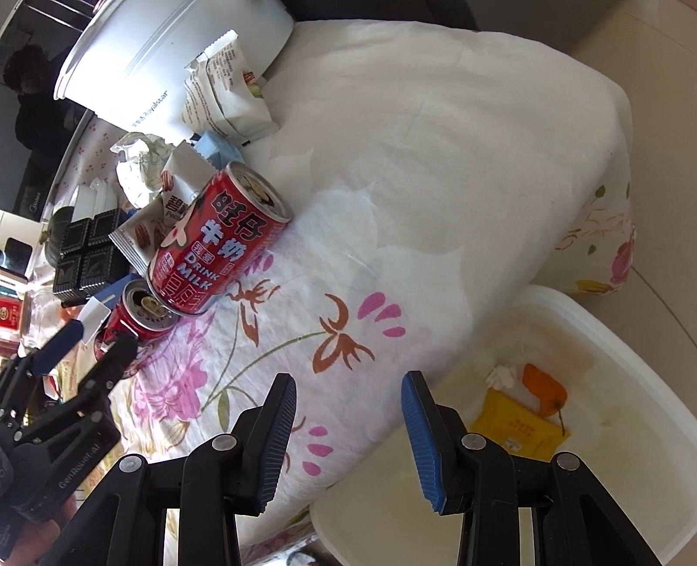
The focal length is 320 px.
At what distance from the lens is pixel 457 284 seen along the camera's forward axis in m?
0.128

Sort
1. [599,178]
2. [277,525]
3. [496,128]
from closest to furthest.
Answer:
[599,178]
[496,128]
[277,525]

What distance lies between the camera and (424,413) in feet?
0.256

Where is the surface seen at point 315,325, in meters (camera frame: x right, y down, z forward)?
(-0.017, 0.015, 0.159)

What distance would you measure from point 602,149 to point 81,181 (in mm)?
675

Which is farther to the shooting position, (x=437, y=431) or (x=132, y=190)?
(x=132, y=190)

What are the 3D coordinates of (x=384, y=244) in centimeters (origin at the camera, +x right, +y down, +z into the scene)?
(1.5, -2.3, 15.0)

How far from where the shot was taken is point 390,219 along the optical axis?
151 mm

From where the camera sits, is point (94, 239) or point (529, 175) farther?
point (94, 239)

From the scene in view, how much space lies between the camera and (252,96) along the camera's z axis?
0.205 m

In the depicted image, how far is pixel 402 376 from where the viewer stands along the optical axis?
132 mm

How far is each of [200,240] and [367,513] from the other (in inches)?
9.14

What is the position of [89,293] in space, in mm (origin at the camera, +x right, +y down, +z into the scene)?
(-301, -2, 285)

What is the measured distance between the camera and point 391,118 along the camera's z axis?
166mm

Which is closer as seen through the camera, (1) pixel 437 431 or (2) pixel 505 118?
(1) pixel 437 431

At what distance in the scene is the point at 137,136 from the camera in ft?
0.599

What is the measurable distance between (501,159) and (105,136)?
23.27 inches

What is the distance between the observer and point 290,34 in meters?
0.263

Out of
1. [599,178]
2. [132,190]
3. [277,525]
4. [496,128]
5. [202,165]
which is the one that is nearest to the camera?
[599,178]

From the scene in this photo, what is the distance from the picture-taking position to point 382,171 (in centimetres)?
16.0

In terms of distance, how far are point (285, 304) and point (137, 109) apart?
0.240 metres

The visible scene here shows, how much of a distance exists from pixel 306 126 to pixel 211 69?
3.89 inches

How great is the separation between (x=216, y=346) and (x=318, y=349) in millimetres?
81
